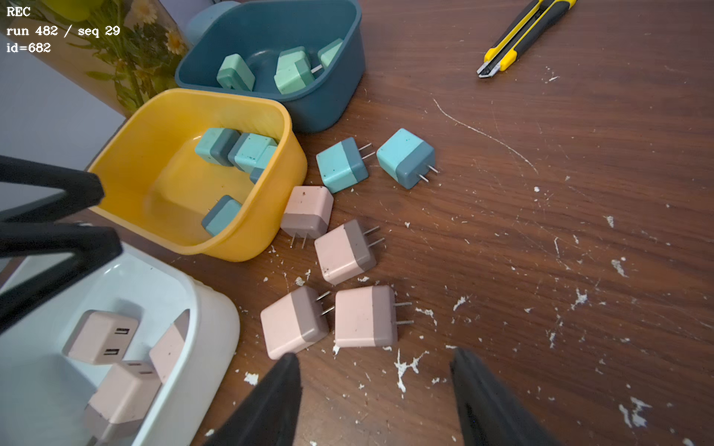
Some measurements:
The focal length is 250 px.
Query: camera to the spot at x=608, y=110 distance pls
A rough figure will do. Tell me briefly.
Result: About 26 centimeters.
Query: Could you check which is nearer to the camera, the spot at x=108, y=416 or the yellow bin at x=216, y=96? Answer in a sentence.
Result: The spot at x=108, y=416 is nearer.
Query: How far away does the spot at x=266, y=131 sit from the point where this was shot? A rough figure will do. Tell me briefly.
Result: Close to 31 centimeters.
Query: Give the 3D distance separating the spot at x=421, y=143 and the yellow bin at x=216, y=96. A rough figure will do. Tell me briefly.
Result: 25 centimeters or so.
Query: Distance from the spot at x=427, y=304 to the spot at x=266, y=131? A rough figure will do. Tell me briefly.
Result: approx 27 centimeters
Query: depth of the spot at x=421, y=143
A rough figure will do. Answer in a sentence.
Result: It's roughly 26 centimeters from the lens.
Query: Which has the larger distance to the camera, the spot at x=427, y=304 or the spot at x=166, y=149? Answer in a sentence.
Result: The farther one is the spot at x=166, y=149.
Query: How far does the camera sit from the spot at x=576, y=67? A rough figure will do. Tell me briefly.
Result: Roughly 30 centimeters from the viewpoint.
